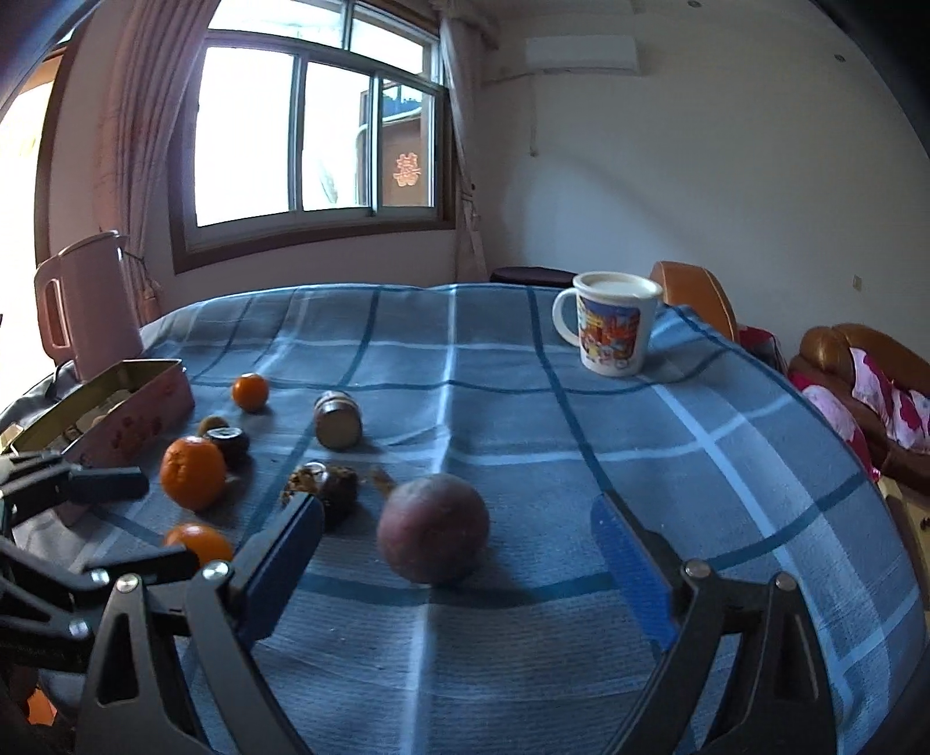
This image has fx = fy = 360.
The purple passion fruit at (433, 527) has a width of 0.047 m.
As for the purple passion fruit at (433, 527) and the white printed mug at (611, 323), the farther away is the white printed mug.
